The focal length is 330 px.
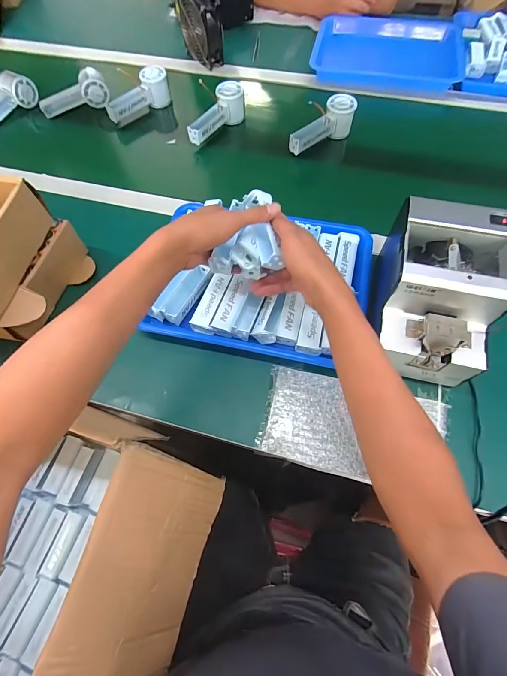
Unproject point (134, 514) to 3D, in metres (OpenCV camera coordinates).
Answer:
(-0.119, 0.176, 0.333)

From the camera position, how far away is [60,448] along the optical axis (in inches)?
25.39

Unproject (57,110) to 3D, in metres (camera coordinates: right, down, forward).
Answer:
(-0.432, -0.502, 0.734)

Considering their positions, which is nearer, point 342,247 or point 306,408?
point 306,408

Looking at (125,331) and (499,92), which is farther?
(499,92)

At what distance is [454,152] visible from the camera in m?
0.844

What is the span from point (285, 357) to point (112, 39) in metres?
1.072

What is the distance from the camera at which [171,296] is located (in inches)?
19.50

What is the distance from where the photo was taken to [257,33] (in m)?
0.853

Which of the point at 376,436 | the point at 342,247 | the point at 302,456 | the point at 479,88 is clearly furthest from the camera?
the point at 479,88

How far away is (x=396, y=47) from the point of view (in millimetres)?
802

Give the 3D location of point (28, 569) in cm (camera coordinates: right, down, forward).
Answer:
(-38.1, 39.2, 56.5)

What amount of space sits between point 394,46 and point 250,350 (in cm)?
86.8

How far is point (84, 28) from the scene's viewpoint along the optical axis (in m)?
0.928

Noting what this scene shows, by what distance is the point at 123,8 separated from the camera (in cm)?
89.2

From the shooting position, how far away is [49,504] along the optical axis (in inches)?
23.91

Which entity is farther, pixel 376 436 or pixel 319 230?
pixel 319 230

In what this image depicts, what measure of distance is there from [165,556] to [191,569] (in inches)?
2.57

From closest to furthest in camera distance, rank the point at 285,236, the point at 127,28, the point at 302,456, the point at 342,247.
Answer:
1. the point at 285,236
2. the point at 302,456
3. the point at 342,247
4. the point at 127,28

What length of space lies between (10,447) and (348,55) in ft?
3.378

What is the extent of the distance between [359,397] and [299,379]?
0.438 ft

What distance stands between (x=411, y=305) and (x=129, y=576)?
0.422m

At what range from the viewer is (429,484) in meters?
0.287
